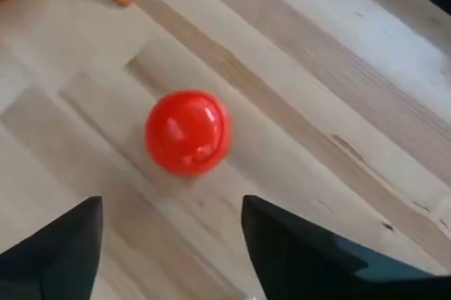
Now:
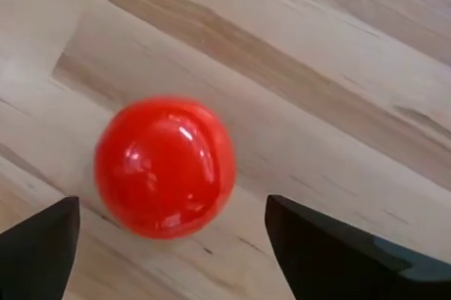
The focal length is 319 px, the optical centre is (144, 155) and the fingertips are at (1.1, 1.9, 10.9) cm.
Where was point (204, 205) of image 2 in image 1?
[206, 157]
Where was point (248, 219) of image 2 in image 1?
[230, 187]
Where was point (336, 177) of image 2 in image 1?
[290, 172]
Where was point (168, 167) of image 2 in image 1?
[193, 129]
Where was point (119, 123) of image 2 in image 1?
[166, 100]
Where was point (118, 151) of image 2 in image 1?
[165, 114]
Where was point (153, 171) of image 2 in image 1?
[184, 129]
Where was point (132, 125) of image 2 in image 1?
[176, 101]
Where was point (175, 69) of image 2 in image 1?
[203, 83]
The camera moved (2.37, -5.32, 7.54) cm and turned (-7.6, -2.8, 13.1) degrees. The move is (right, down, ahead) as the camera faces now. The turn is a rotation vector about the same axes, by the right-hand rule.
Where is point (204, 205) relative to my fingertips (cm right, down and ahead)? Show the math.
In image 1: (206, 157)
Lens distortion: small
With the camera's turn undone = (206, 157) rotated by (7.6, 2.8, -13.1) degrees = (217, 98)
Shift in y = 98 - 205 = -107 px
Pixels from centre = 98 - 155 = -57 px
Depth = (focal length · move down - pixels from centre · move ahead) / shift = (319 · (-5.32) - (-57) · 7.54) / (-107) = (-1697.08 - (-429.78)) / (-107) = -1267.3 / (-107) = 11.8 cm
Right of the camera = (x - centre x) · depth / focal length = (204 - 144) · 11.8 / 319 = 2.2 cm
Down from the camera = (y - centre y) · depth / focal length = (205 - 155) · 11.8 / 319 = 1.8 cm
Offset = (right, down, depth) - fingertips = (2.2, 1.8, 11.8) - (1.1, 1.9, 10.9) = (1.1, -0.1, 0.9) cm
Between the fingers? maybe
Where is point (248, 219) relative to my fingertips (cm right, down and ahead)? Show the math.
In image 1: (230, 187)
Lens distortion: small
With the camera's turn undone = (230, 187) rotated by (7.6, 2.8, -13.1) degrees = (247, 123)
Shift in y = 123 - 219 = -96 px
Pixels from centre = 123 - 155 = -32 px
Depth = (focal length · move down - pixels from centre · move ahead) / shift = (319 · (-5.32) - (-32) · 7.54) / (-96) = (-1697.08 - (-241.28)) / (-96) = -1455.8 / (-96) = 15.2 cm
Right of the camera = (x - centre x) · depth / focal length = (248 - 144) · 15.2 / 319 = 5.0 cm
Down from the camera = (y - centre y) · depth / focal length = (219 - 155) · 15.2 / 319 = 3.0 cm
Offset = (right, down, depth) - fingertips = (5.0, 3.0, 15.2) - (1.1, 1.9, 10.9) = (3.9, 1.1, 4.3) cm
Between the fingers? no
